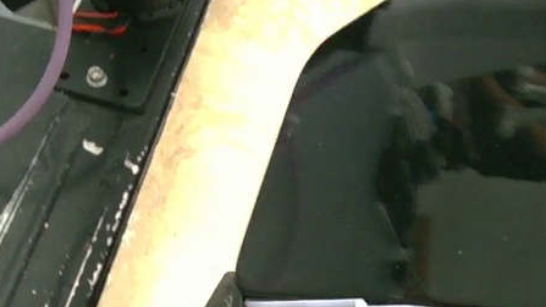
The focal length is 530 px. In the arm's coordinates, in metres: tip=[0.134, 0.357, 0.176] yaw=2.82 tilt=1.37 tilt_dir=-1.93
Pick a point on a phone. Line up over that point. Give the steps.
Phone: pixel (517, 209)
Spot straight below the gripper: (281, 284)
Gap right in the picture ≈ 0.014 m
Gap up in the picture ≈ -0.023 m (measured in the arm's xy plane; from this camera angle, the point appears above the landing spot)
Picture right, in the arm's axes = (cos(yaw), sin(yaw)) = (cos(2.82), sin(2.82)) = (-0.949, 0.316)
Picture up, in the arm's axes = (-sin(yaw), cos(yaw)) = (-0.316, -0.949)
Move = gap right · picture right + gap up · picture up = 0.014 · (-0.949, 0.316) + (-0.023) · (-0.316, -0.949) = (-0.006, 0.026) m
New position = tip + move = (0.134, 0.357) + (-0.006, 0.026) = (0.128, 0.383) m
Distance to move = √((-0.006)² + 0.026²) = 0.027 m
Lined up to begin with (within 0.02 m)? 0.027 ≥ 0.02, so no
